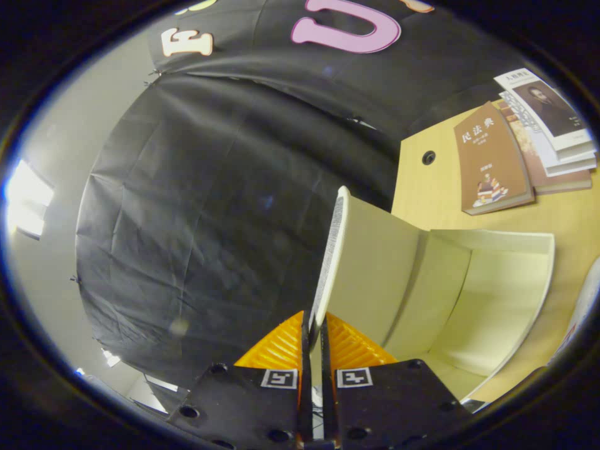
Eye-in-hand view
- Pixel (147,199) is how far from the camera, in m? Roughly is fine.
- 0.67 m.
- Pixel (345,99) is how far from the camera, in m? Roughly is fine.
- 0.65 m.
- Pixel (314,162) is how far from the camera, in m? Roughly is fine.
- 0.79 m.
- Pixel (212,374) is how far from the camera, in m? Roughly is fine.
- 0.06 m.
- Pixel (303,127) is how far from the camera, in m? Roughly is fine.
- 0.75 m.
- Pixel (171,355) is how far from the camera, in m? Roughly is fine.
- 0.67 m.
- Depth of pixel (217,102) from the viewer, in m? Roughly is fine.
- 0.69 m.
